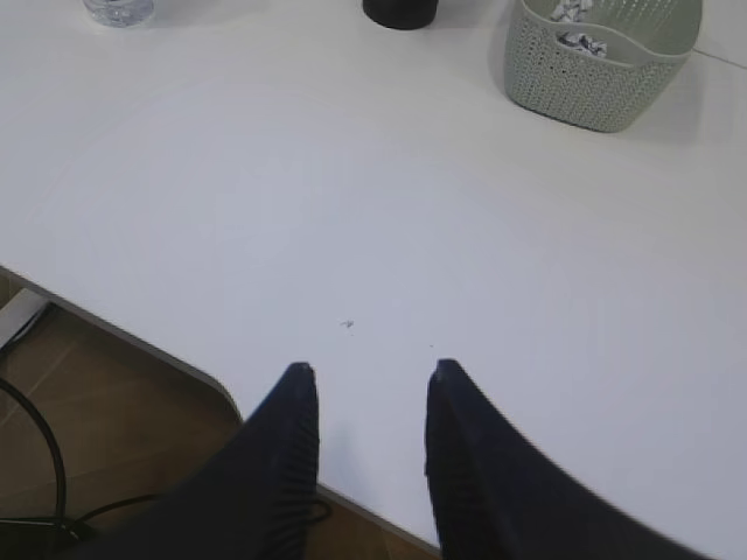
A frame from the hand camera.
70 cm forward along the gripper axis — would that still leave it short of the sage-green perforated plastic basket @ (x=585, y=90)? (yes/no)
no
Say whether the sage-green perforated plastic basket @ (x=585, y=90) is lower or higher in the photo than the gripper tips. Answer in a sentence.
The sage-green perforated plastic basket @ (x=585, y=90) is higher in the photo.
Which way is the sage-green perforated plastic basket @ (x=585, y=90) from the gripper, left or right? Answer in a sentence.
The lateral correction needed for the sage-green perforated plastic basket @ (x=585, y=90) is to the right.
